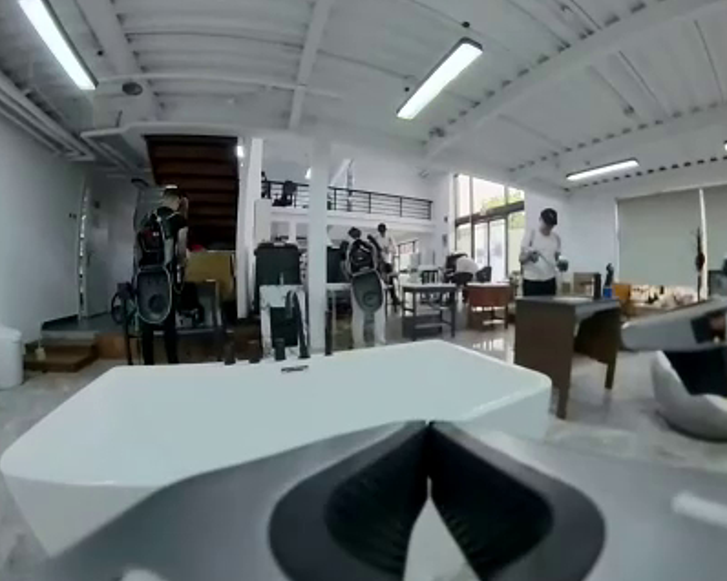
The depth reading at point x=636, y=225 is 3.1 m.
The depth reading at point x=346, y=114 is 2.9 m.
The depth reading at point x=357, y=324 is 2.9 m.
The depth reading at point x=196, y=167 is 3.3 m.
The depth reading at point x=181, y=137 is 2.9 m.
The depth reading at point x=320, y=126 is 3.0 m.
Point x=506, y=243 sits 4.4 m from the camera.
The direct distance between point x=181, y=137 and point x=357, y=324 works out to 3.1 m.
